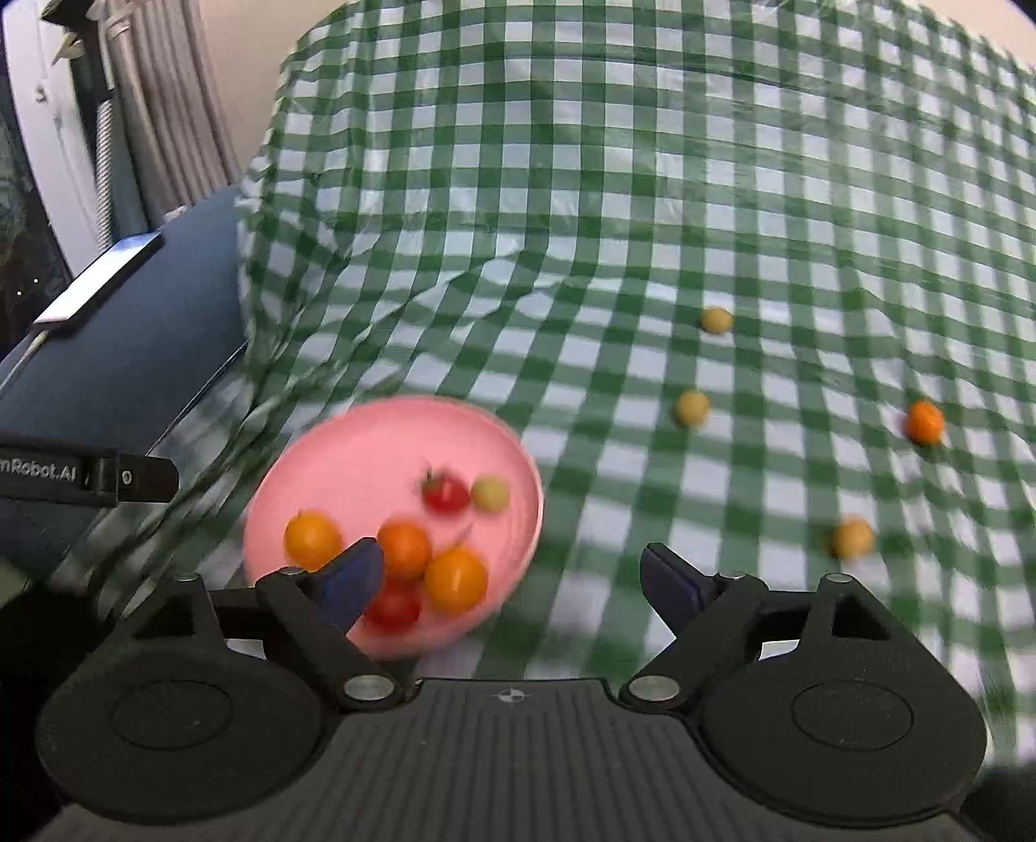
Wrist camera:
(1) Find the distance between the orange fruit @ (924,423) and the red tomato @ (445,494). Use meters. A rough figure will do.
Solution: 0.40 m
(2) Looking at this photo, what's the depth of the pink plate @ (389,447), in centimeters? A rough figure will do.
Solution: 36 cm
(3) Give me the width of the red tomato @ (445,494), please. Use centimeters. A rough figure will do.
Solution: 3 cm
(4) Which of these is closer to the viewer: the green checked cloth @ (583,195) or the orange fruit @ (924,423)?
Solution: The orange fruit
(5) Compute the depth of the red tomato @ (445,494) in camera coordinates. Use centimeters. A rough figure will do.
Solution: 31 cm
